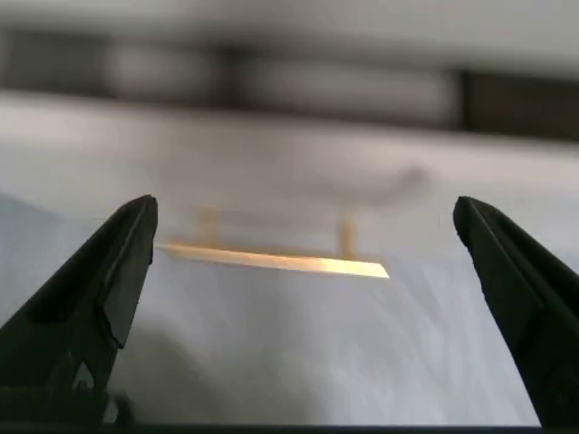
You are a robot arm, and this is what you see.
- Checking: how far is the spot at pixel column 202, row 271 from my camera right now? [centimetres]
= 66
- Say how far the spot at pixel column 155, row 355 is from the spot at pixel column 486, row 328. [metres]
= 0.54
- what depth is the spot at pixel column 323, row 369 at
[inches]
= 25
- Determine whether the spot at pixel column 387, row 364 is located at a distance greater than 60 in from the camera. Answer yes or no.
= no
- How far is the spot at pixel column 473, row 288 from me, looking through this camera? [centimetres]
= 67
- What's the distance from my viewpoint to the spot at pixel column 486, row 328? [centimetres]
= 65
